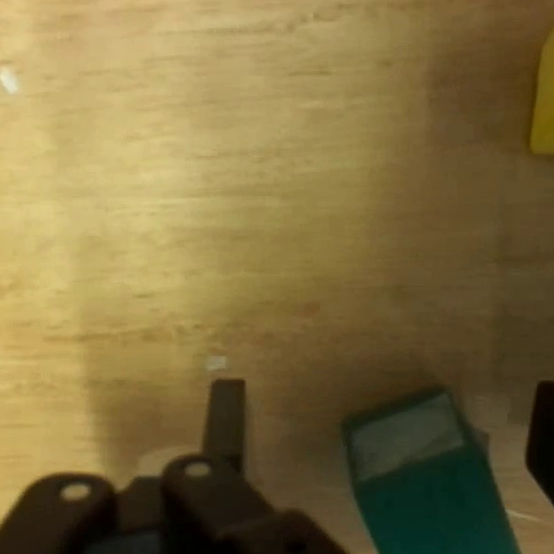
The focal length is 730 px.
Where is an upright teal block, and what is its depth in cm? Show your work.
Position in the image: (440, 506)
Endpoints: (365, 524), (494, 479)
Apparent span = √((494 − 365)² + (524 − 479)²) = 137 px
Real span ≈ 2.7 cm
Distance from the camera = focal length × real span ÷ apparent span = 730 × 2.7 ÷ 137 = 14.4 cm
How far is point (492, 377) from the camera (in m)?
0.175
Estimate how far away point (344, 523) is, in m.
0.189
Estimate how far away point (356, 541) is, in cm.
19.1
